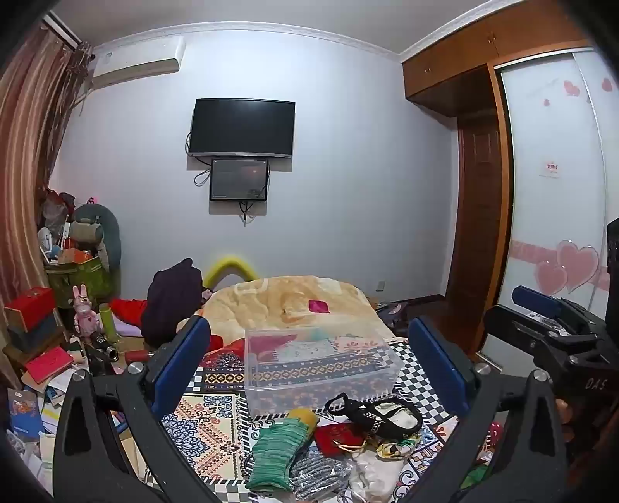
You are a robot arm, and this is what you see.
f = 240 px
Tell which is farther away: the patterned bedspread at (209, 430) or point (162, 328). Answer: point (162, 328)
The point at (339, 437) is how far from the patterned bedspread at (209, 430)? Use cm. Leave out the unit. Answer: 19.5
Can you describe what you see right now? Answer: I see a clear plastic bin and a pile of small items on a patterned cloth, with a tan blanket behind them, two dark screens on a white wall, clutter on the left and a white sliding-door wardrobe on the right.
From where this photo was taken, how far away is point (282, 378)? Use cm. Leave out the unit. Answer: 40.7
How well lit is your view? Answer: The view is evenly and fairly brightly lit, with the corners darkened at the edges of the image.
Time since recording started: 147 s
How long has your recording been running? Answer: It has been running for 147 seconds.
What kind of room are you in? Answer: It looks like a cluttered bedroom in a home.
Which one is closer up, point (387, 315) or the point at (339, 437)? Answer: point at (339, 437)
